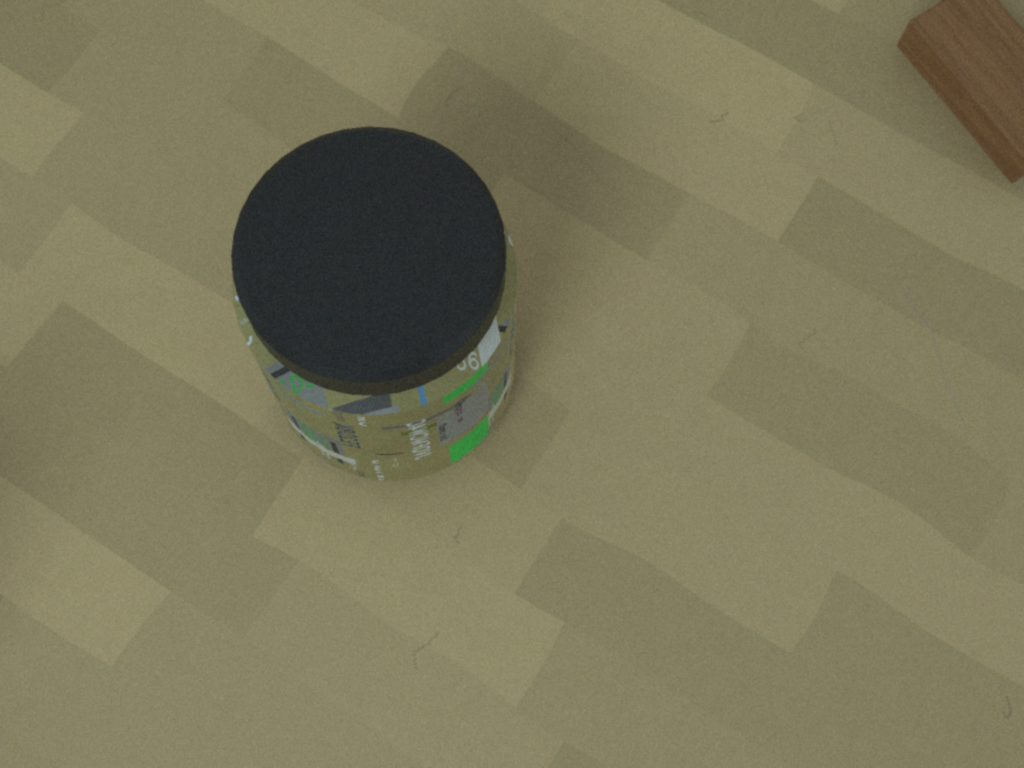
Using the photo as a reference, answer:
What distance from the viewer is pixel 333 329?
1.149ft

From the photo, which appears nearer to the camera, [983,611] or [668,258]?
[983,611]

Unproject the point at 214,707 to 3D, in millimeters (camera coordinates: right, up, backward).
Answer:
(-85, -92, -421)

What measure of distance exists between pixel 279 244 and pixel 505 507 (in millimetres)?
121

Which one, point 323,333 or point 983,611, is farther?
point 983,611

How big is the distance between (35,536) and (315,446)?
0.089 meters

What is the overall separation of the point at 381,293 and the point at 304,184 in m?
0.034

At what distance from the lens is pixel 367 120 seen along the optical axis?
0.475 m

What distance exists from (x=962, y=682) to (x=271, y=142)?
0.876 ft

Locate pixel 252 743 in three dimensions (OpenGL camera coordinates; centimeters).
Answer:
(-7.3, -10.2, -41.8)

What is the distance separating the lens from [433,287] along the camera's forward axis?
35.4cm

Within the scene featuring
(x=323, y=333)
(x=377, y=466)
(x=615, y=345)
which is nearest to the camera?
(x=323, y=333)

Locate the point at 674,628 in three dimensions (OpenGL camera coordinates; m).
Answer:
(0.047, -0.071, -0.429)

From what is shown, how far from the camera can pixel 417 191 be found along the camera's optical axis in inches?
14.20

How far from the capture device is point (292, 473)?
1.447 ft

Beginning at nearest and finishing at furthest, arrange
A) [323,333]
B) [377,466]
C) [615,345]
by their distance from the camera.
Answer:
[323,333] → [377,466] → [615,345]

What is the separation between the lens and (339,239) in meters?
0.357

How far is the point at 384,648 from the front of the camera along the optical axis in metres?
0.426

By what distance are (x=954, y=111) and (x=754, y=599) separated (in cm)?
17.2

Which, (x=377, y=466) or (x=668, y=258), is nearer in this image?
(x=377, y=466)

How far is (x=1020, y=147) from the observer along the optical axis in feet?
1.493

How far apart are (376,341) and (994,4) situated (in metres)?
0.247

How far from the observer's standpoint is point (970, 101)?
0.463 m
